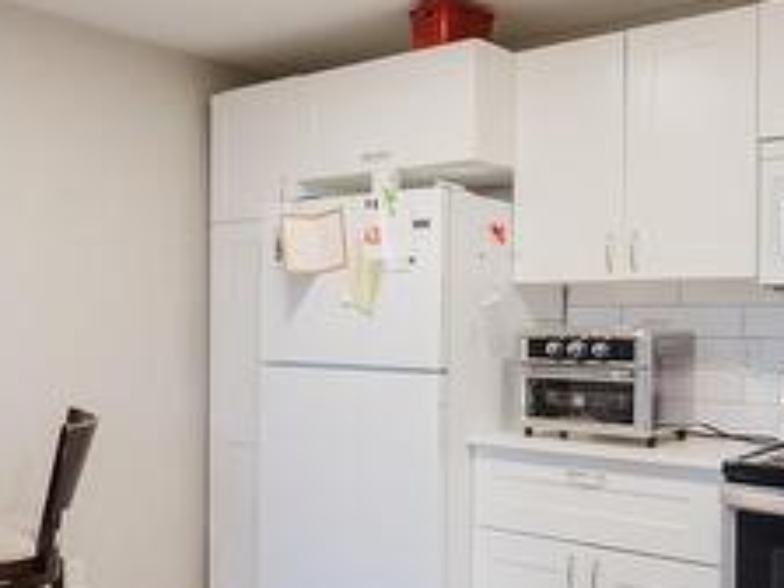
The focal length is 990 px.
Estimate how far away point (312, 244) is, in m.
3.180
